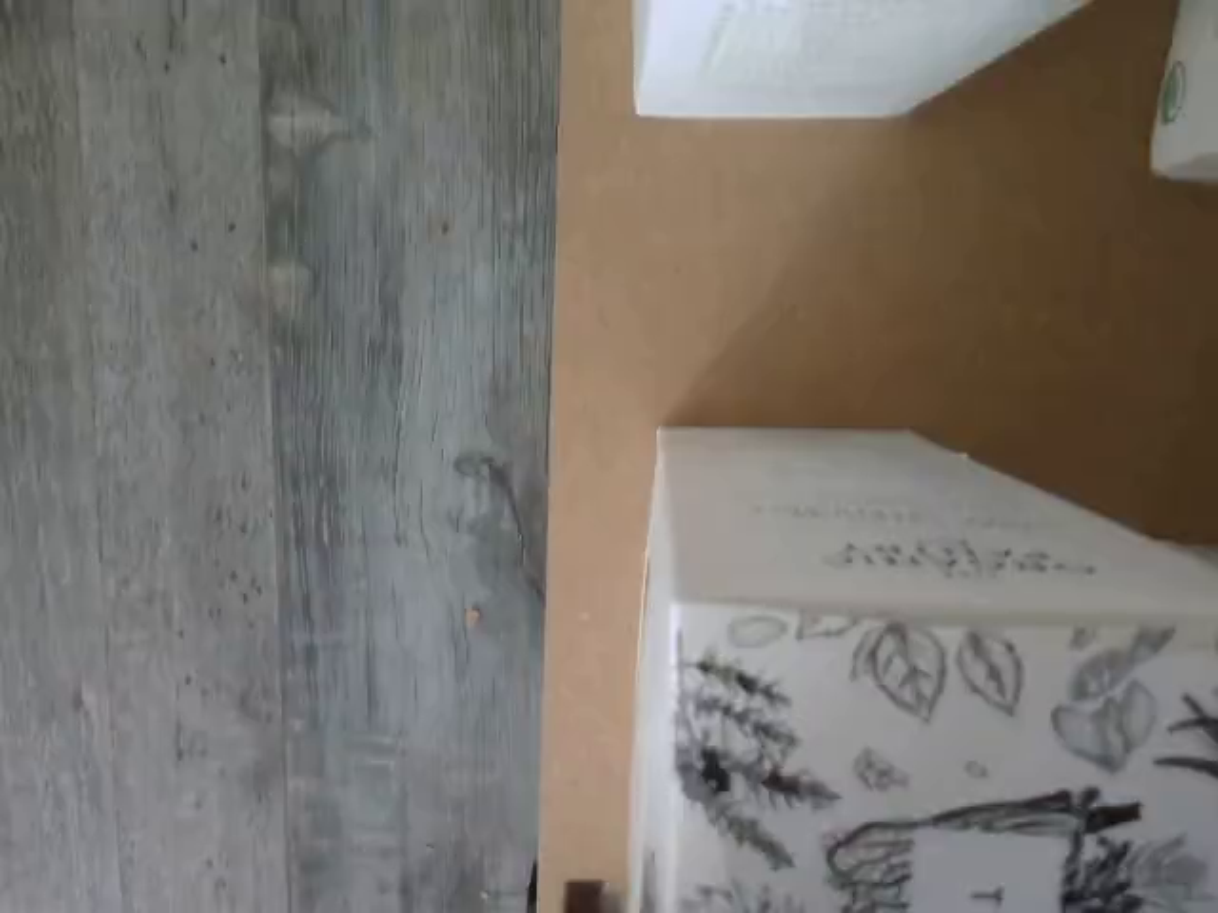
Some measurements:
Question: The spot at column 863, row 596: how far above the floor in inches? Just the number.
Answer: 10.0

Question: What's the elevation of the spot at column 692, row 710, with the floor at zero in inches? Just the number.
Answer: 10.1

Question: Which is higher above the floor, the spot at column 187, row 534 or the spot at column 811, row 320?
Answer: spot at column 811, row 320

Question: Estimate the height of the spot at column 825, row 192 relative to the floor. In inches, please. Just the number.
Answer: 2.9

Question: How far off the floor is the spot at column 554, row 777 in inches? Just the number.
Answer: 2.9

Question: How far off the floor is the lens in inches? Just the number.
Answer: 14.3

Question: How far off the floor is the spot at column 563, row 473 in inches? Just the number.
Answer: 2.8

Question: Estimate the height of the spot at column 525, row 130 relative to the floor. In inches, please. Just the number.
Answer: 0.0

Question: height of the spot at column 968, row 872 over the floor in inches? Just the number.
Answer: 10.2

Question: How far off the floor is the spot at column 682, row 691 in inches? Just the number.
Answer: 10.0

